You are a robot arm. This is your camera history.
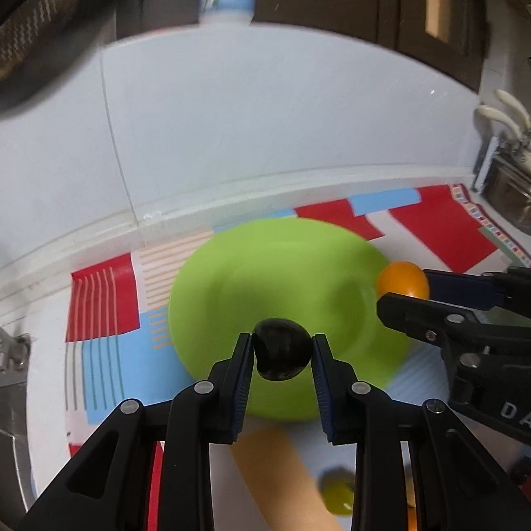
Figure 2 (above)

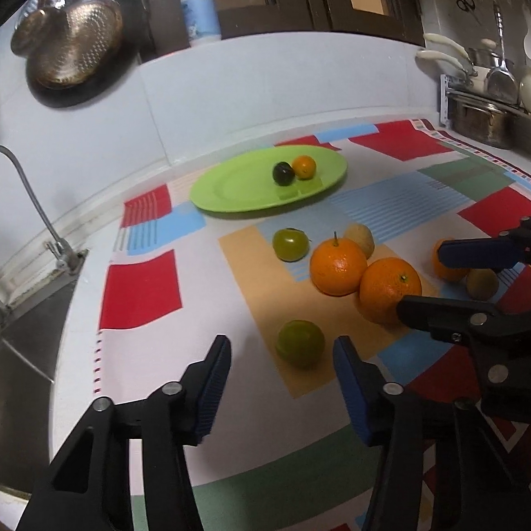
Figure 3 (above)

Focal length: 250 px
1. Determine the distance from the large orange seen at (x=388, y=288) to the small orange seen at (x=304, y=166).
about 0.218 m
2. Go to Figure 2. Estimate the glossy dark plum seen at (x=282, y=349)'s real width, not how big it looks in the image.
about 0.026 m
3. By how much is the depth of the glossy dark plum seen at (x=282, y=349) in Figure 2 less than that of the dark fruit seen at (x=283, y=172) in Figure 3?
0.189 m
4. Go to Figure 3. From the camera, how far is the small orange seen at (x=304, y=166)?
about 0.292 m
